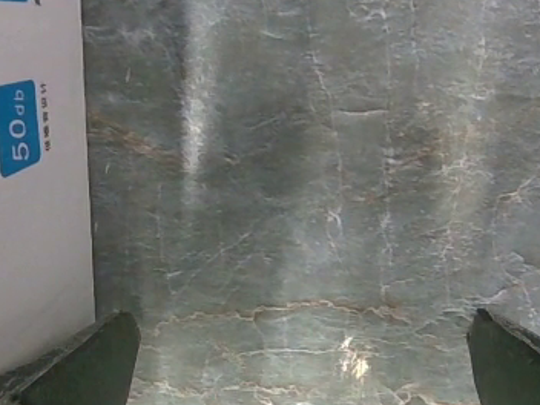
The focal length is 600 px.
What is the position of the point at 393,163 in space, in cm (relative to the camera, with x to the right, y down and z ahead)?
(2.9, -0.9, 13.9)

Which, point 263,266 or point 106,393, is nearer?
point 106,393

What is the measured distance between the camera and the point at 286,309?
153 mm

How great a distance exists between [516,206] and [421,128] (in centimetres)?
3.0

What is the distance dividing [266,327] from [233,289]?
0.044ft

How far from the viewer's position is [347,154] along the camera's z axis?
140 mm

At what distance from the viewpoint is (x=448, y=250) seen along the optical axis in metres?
0.143

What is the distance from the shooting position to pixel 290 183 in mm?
143

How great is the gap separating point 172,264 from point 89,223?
0.023 metres

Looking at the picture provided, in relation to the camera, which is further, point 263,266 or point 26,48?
point 263,266

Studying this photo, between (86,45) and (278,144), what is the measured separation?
0.048 m

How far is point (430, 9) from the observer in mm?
129

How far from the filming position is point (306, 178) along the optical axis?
0.142 metres

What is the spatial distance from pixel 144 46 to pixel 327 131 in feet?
0.147

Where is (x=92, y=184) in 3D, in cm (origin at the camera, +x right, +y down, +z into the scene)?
(-4.3, -0.4, 14.9)

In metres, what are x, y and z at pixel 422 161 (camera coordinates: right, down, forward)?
(0.035, -0.009, 0.138)

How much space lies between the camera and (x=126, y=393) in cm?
14.2

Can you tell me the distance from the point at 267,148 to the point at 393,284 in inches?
1.80

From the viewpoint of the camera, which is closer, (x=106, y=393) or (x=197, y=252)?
(x=106, y=393)

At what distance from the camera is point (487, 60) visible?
130mm

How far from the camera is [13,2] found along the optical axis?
11.3cm
